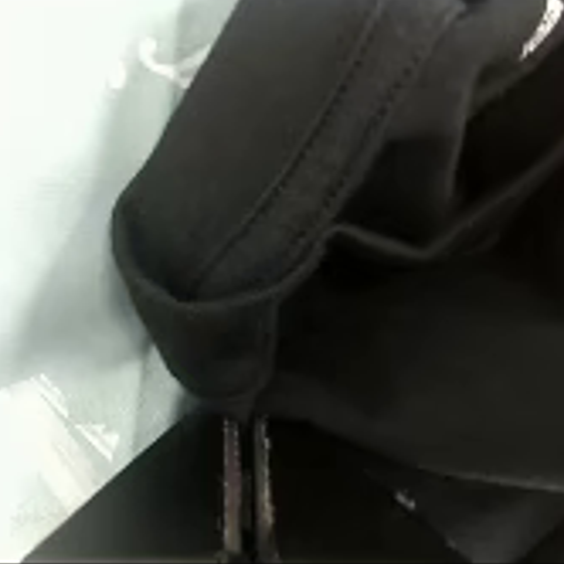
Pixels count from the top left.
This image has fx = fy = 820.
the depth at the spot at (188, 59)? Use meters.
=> About 0.153 m
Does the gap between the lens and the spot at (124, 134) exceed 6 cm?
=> Yes
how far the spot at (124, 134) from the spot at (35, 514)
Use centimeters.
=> About 8.6 cm
